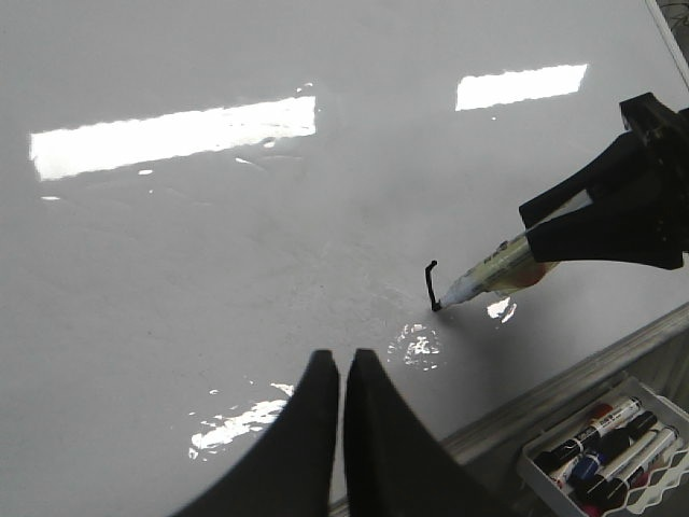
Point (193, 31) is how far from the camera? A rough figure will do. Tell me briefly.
Maybe 0.32 m.
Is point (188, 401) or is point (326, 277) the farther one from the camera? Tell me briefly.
Point (326, 277), I'd say.
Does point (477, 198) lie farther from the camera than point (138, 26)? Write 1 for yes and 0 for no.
1
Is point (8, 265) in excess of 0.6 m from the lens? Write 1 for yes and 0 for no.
0
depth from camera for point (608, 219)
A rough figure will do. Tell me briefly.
Maybe 0.27 m.
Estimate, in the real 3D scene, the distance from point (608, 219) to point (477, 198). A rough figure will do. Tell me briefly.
They're about 0.14 m apart.
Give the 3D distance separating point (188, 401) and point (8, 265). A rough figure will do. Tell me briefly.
Around 0.11 m.
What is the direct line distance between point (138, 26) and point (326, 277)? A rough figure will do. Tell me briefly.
About 0.18 m, straight-line.
